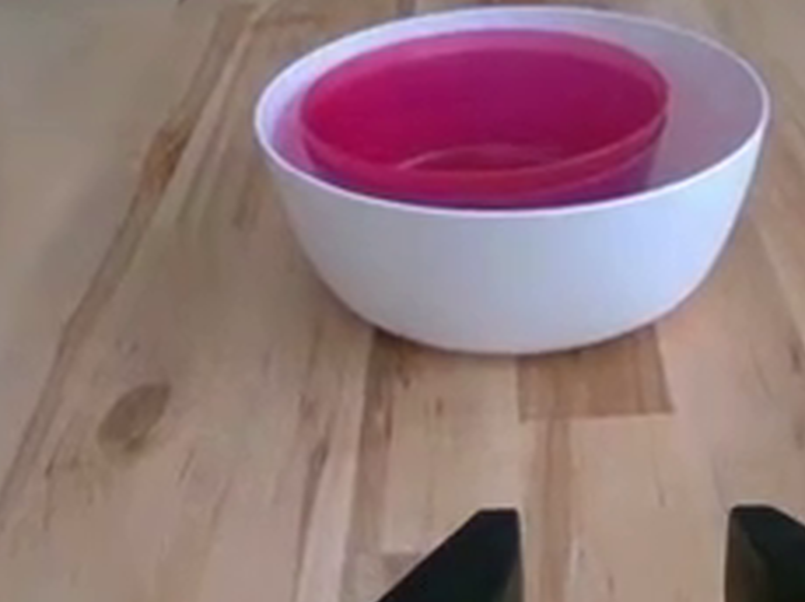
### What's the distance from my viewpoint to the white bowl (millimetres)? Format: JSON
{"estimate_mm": 311}

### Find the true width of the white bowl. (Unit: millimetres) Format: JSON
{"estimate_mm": 138}

